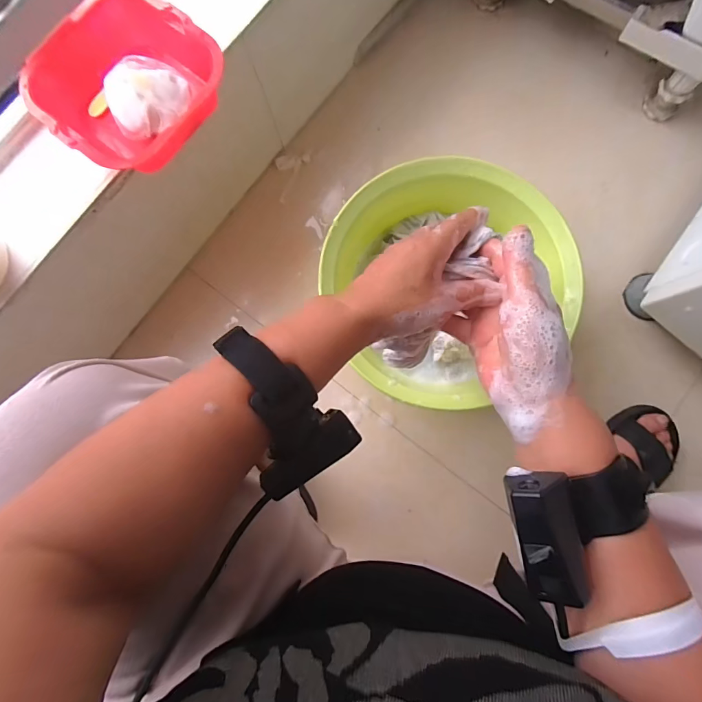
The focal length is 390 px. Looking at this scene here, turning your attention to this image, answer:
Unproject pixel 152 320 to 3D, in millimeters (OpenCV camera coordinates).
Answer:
(-336, -52, 661)

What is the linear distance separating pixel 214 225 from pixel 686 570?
708mm

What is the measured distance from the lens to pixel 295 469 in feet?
0.830

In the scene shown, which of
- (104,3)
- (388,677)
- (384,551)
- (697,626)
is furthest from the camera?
(384,551)

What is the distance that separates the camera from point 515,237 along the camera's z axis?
259 mm

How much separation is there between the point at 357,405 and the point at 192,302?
331 mm

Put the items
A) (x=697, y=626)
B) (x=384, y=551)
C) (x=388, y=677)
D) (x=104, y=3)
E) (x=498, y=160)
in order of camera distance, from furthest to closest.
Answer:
(x=498, y=160) > (x=384, y=551) > (x=104, y=3) > (x=697, y=626) > (x=388, y=677)

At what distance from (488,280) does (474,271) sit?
0.54 inches

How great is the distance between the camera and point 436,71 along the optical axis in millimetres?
696

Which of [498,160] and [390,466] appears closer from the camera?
[390,466]

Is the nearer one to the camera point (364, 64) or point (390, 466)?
point (390, 466)

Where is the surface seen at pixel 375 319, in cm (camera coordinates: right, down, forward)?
(1.7, -2.2, 26.1)

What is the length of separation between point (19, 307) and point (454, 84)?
2.513 ft

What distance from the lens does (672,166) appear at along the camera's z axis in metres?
0.639

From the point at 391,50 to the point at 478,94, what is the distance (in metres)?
0.180

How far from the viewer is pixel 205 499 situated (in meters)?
0.219

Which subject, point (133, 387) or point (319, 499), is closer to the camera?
point (133, 387)

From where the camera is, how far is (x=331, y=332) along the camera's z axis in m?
0.247

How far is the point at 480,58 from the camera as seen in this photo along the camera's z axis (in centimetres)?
69.3

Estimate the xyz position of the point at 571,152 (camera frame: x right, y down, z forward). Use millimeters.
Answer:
(398, -358, 677)

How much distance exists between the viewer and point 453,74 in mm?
694

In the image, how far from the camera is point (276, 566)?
0.300 m

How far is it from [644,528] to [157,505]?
0.876 feet
